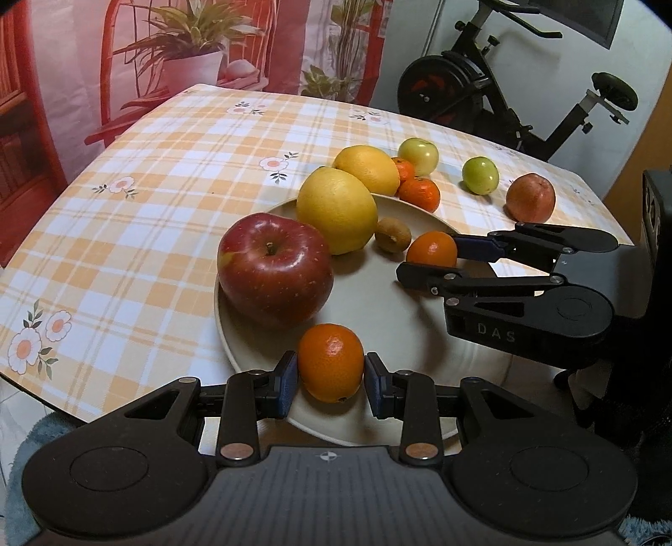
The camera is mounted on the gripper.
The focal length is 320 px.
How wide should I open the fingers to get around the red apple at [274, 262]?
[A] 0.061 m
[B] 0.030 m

[A] 0.061 m

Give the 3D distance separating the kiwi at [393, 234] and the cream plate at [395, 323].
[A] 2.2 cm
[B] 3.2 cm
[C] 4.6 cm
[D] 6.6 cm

[D] 6.6 cm

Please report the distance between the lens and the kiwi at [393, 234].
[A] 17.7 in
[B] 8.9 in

[B] 8.9 in

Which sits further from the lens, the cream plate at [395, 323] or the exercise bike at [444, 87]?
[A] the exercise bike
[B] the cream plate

[A] the exercise bike

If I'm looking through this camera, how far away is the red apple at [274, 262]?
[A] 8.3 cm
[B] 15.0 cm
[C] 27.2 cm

[B] 15.0 cm

